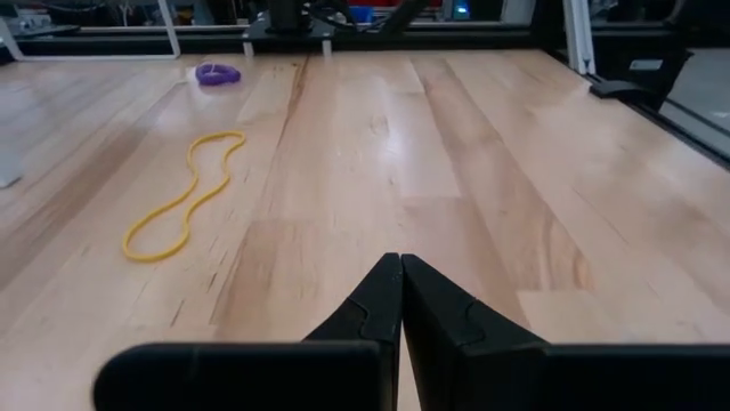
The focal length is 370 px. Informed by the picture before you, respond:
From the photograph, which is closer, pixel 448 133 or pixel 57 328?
pixel 57 328

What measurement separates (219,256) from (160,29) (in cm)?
50.8

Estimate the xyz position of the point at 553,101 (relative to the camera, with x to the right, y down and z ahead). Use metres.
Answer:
(0.188, -0.109, 0.372)

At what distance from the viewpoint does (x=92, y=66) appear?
47.2 cm

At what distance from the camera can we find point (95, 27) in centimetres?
55.4

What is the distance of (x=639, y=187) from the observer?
0.25 metres

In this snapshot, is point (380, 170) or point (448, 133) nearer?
point (380, 170)

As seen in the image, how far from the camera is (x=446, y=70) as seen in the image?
0.45 m

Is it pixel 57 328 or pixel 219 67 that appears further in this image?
pixel 219 67

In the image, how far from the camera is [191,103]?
1.222 feet

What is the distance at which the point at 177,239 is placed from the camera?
210 mm

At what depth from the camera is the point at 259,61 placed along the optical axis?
0.48 m

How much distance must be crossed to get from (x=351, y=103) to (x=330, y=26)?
8.66 inches

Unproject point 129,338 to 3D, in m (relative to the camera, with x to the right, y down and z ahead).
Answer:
(-0.104, 0.056, 0.160)

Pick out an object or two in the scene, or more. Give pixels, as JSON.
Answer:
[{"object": "yellow band", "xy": [183, 196]}]

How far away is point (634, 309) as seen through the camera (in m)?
0.17

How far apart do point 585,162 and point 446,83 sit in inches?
7.43

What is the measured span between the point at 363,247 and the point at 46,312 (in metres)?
0.15
